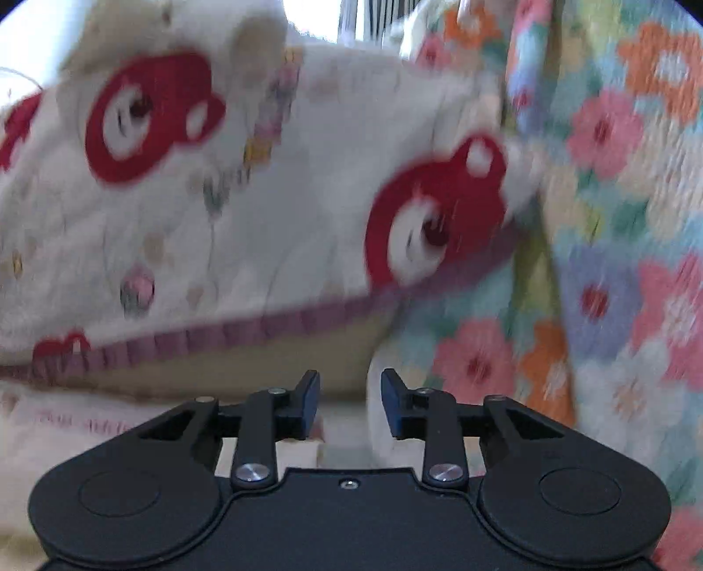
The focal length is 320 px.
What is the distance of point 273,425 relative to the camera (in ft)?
0.241

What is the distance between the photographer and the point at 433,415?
3.11 inches

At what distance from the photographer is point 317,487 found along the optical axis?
0.169ft

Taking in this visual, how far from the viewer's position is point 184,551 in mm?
33

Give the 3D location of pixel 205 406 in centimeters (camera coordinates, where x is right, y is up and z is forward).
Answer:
(-3.8, -3.1, 8.1)

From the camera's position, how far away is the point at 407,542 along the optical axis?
38 mm

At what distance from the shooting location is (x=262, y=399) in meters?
0.087

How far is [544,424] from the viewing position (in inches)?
2.71

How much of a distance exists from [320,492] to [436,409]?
0.043 metres

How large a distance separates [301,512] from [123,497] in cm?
3.3

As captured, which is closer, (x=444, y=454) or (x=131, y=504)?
(x=131, y=504)

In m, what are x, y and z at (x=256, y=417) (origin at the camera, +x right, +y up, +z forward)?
(-0.022, -0.031, 0.076)

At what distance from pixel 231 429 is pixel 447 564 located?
6.9cm

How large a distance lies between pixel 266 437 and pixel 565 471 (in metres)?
0.065

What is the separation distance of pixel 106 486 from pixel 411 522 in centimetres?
5.5

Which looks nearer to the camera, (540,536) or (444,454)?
(540,536)

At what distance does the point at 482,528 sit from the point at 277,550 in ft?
0.106

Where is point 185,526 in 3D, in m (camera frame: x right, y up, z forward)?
(-0.025, -0.037, 0.037)

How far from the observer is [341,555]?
0.036m

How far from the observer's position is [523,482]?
0.047m
